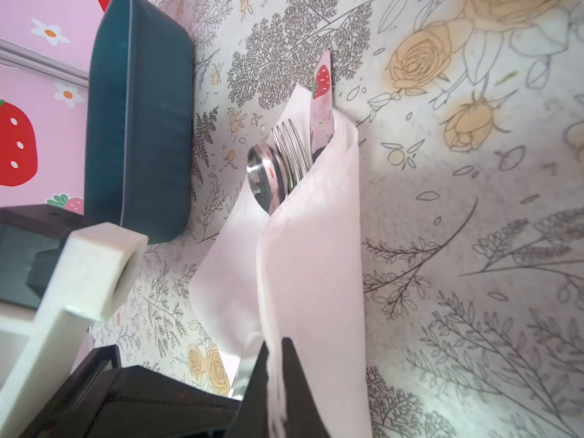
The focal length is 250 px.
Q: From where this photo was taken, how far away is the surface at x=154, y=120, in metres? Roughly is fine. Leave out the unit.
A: 0.21
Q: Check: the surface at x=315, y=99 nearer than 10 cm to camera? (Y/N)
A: N
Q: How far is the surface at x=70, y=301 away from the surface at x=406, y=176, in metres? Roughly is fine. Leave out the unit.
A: 0.15
